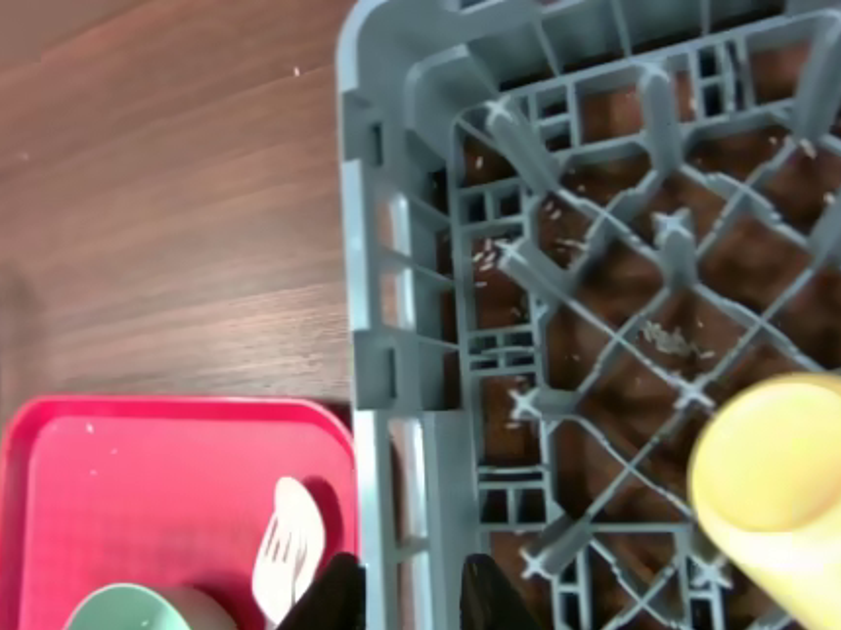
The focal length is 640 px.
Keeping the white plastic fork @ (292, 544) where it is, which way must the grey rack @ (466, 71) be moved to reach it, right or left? Left.
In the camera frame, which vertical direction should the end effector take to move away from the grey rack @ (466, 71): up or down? Down.
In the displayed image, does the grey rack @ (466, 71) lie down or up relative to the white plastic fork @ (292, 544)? Up.
